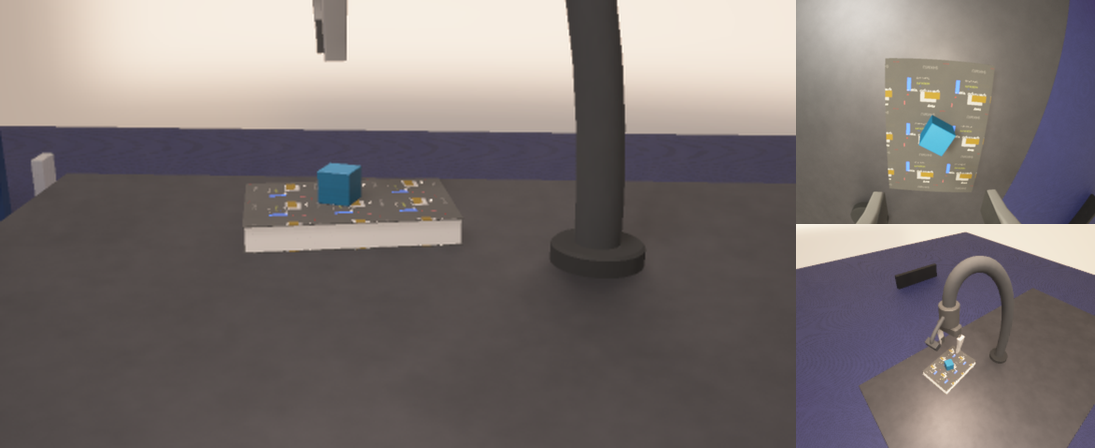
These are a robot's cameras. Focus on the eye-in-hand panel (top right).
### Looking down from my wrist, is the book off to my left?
no

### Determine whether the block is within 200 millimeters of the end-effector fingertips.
yes

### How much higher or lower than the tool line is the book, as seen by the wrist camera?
up: 40 millimeters

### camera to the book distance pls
250 millimeters

